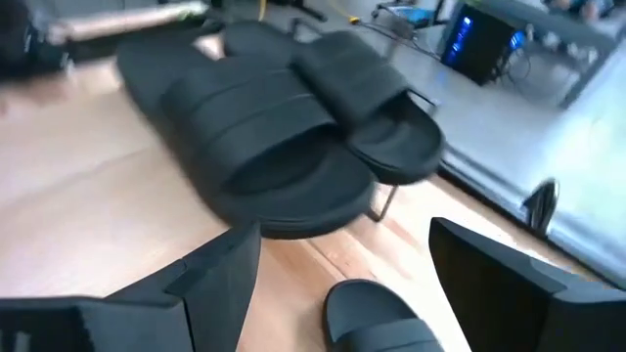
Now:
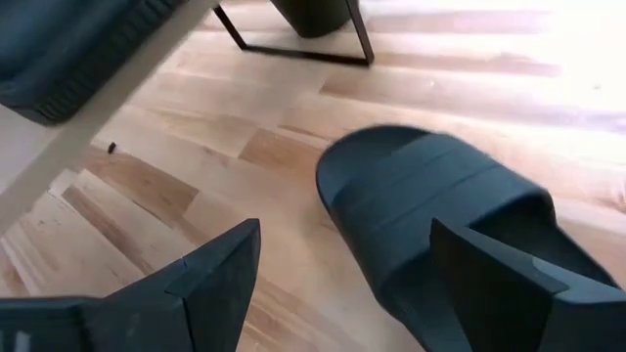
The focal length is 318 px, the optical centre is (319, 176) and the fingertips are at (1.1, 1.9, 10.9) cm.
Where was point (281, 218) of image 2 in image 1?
[274, 311]
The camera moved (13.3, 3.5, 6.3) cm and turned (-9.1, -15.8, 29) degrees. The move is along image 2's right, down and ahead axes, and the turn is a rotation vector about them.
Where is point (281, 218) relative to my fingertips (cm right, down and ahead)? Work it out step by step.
In image 1: (274, 311)
Lens distortion: small
Corrected for the turn = (274, 311) rotated by (9.1, 15.8, -29) degrees = (416, 242)
Parallax in x = 416 − 281 = 135 px
Pixels from centre = 416 − 319 = 97 px
Depth = (focal length × move right − pixels from centre × move ahead) / parallax = (318 × 13.3 − 97 × 6.3) / 135 = (4229.4 − 611.1) / 135 = 3618.3 / 135 = 26.8 cm
Right of the camera = (x − centre x) × depth / focal length = (281 − 319) × 26.8 / 318 = -3.2 cm
Down from the camera = (y − centre y) × depth / focal length = (218 − 176) × 26.8 / 318 = 3.5 cm
From the fingertips = (right, down, depth) − fingertips = (-3.2, 3.5, 26.8) − (1.1, 1.9, 10.9) = (-4.3, 1.6, 15.9) cm
If I closed now, would that point be between the fingertips? no
